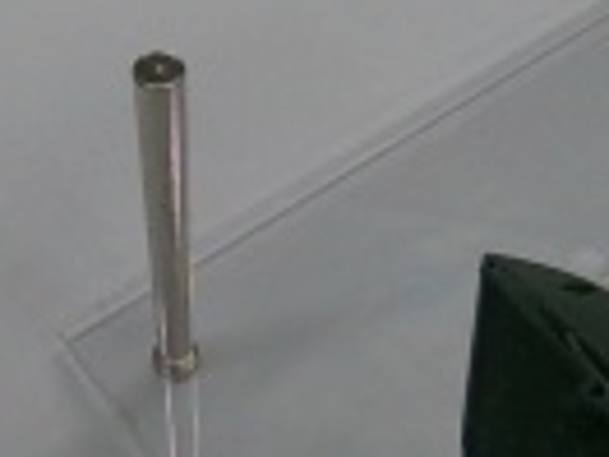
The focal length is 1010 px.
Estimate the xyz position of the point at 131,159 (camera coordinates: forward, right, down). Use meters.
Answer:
(0.194, -0.034, -0.013)

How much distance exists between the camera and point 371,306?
0.18 m

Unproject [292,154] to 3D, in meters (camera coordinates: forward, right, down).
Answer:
(0.198, -0.003, -0.014)

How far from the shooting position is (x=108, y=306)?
0.17 m

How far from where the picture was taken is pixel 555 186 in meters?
0.20

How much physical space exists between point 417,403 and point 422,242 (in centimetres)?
3.2

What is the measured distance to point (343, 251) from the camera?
0.18 m

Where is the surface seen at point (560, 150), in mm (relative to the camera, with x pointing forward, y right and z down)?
(202, 47, -15)

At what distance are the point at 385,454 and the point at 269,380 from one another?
0.072ft

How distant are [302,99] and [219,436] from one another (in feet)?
0.25

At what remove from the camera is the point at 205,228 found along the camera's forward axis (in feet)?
0.61

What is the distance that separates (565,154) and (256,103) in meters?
0.06

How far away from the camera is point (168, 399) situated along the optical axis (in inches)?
6.48

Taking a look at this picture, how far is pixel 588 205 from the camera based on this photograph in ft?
0.64

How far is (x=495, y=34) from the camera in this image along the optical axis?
0.722 ft

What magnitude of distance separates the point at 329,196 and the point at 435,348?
0.04 m

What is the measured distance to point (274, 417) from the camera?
0.540ft

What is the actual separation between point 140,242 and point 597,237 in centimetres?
8.2
